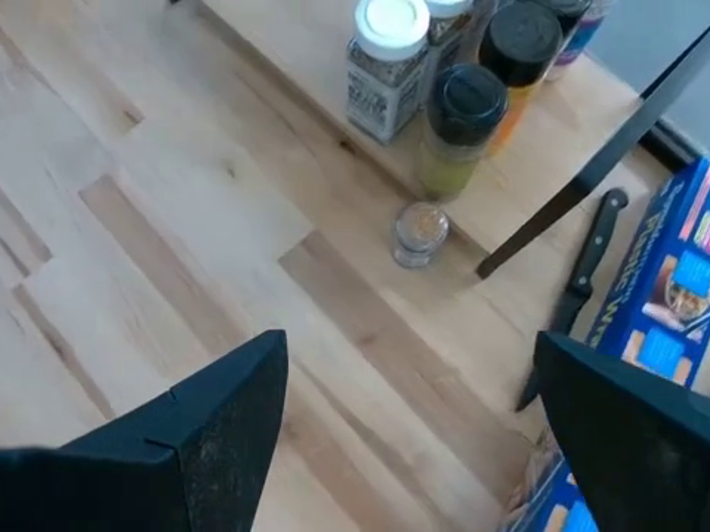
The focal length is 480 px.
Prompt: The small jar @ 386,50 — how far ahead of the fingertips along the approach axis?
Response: about 8.3 inches

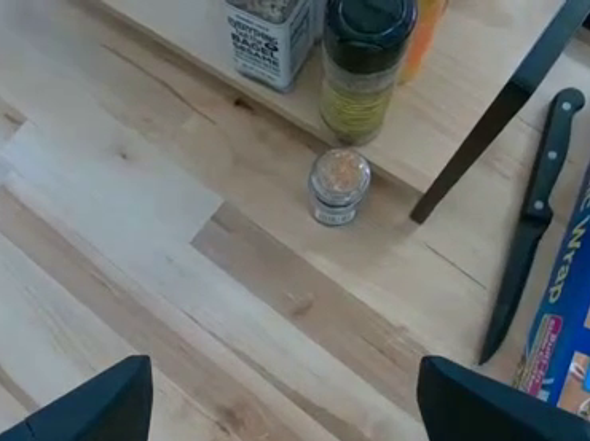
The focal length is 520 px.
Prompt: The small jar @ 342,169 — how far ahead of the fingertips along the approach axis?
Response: about 9.5 inches

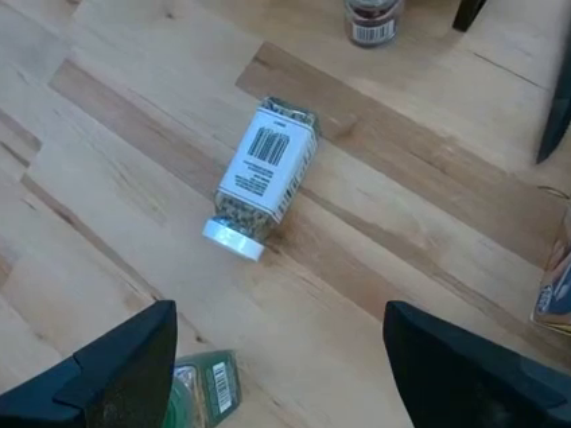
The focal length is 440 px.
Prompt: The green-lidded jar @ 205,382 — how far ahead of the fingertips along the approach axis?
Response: about 4.6 inches

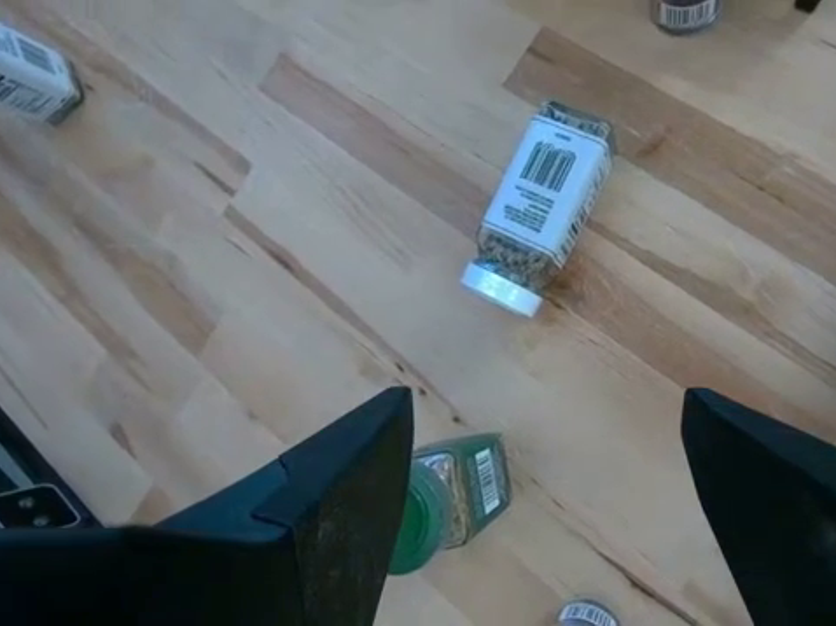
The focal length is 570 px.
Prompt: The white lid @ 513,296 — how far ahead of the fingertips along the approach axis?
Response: about 7.0 inches

